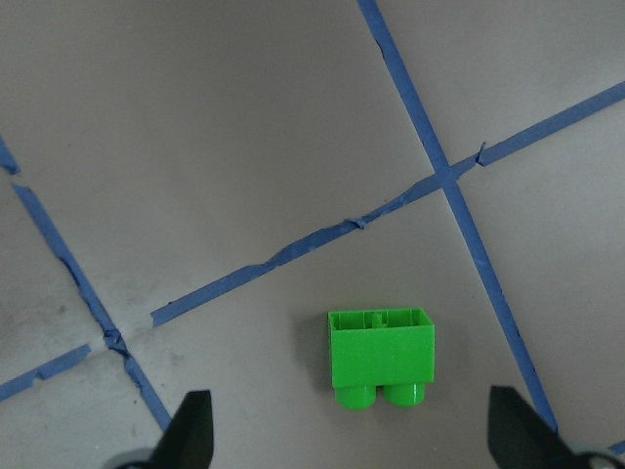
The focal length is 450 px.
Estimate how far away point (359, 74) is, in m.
0.274
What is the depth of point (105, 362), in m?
0.301
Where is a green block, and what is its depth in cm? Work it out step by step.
Pixel: (383, 347)
Edge pixels: (331, 360), (434, 357)
Span in pixels = sqrt((434 - 331)^2 + (360 - 357)^2) = 103 px
Actual span: about 6.2 cm
Depth = focal length * actual span / span in pixels = 450 * 6.2 / 103 = 27.1 cm
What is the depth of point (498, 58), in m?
0.275
